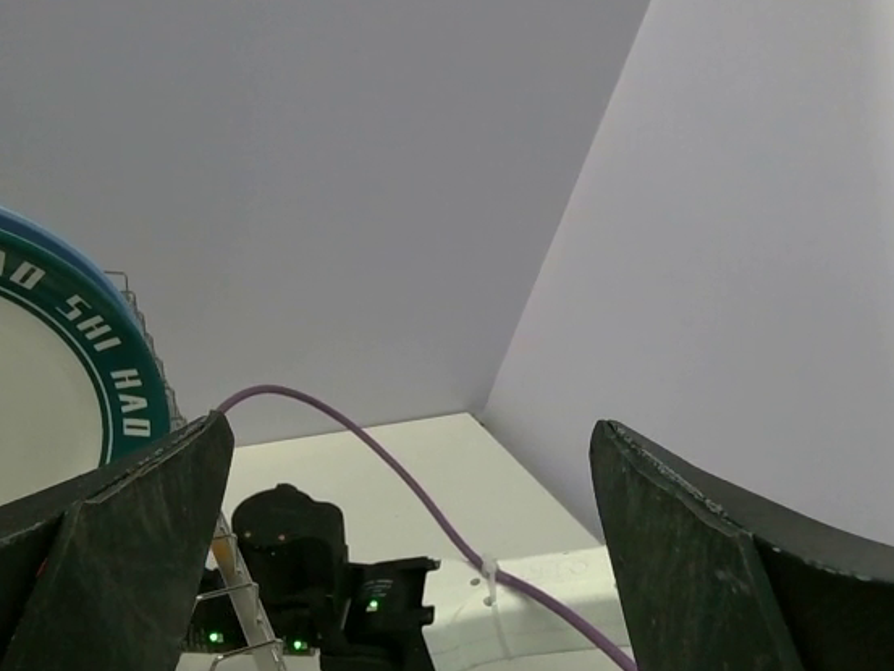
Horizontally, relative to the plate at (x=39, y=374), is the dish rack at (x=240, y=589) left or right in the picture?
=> right
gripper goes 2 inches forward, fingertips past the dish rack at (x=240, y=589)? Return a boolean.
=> true
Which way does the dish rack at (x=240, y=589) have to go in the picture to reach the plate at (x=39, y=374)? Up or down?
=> up
